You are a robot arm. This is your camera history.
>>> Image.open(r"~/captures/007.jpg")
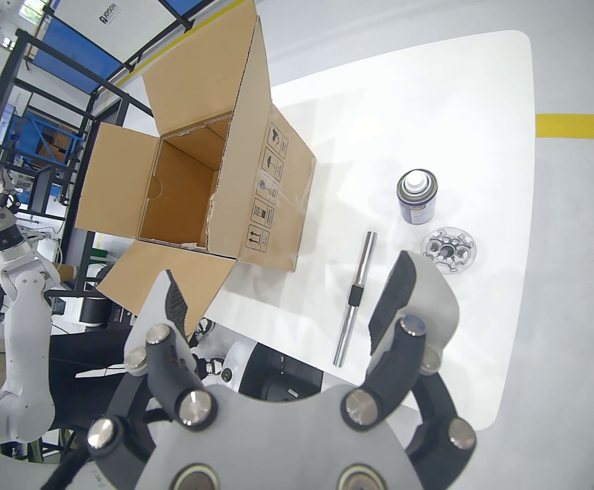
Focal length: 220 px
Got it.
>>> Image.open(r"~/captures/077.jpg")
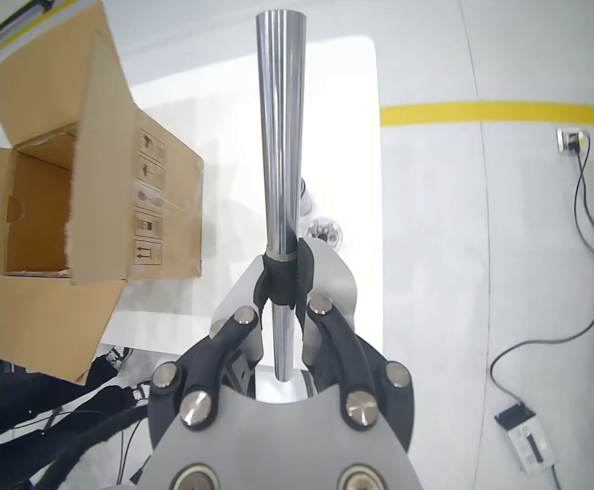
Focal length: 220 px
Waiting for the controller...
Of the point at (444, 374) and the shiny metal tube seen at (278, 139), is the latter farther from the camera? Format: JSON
{"result": false}
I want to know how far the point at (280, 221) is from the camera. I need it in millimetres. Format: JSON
{"result_mm": 106}
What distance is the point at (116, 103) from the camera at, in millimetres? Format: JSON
{"result_mm": 218}
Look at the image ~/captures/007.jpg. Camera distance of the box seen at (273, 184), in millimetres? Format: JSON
{"result_mm": 334}
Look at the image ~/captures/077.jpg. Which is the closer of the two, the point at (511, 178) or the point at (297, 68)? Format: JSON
{"result": "point at (297, 68)"}
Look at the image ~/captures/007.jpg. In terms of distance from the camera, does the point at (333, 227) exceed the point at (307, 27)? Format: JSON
{"result": false}
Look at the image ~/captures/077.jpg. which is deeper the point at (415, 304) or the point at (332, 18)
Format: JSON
{"result": "point at (332, 18)"}
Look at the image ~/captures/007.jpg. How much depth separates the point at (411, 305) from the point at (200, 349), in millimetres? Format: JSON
{"result_mm": 1264}
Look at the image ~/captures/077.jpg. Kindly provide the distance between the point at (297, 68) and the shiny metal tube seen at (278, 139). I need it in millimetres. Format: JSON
{"result_mm": 25}
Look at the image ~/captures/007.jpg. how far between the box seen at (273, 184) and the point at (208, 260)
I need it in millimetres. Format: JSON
{"result_mm": 145}
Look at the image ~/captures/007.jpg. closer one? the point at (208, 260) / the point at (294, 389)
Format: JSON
{"result": "point at (208, 260)"}
